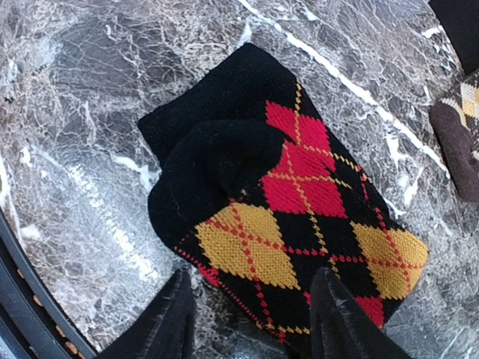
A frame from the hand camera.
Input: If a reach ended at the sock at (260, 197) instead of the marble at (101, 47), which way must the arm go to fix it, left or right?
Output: Left.
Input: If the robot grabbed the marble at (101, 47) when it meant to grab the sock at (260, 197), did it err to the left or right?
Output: Left.
